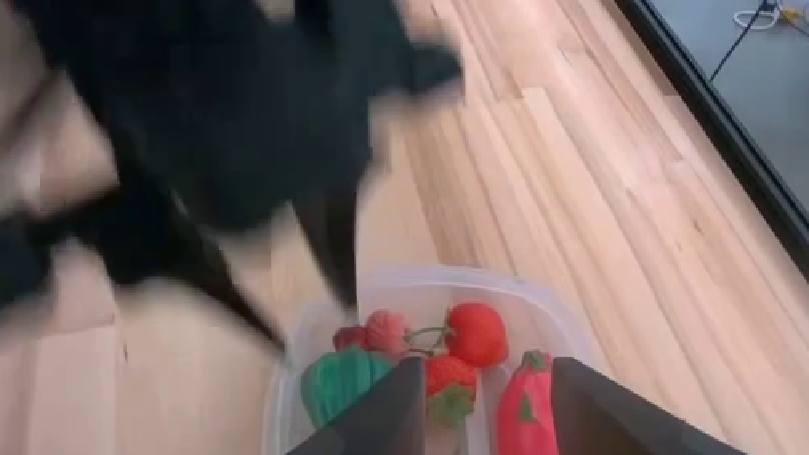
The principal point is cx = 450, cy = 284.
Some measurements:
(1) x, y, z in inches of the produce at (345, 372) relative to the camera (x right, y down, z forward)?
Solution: -2.0, 1.8, 10.5
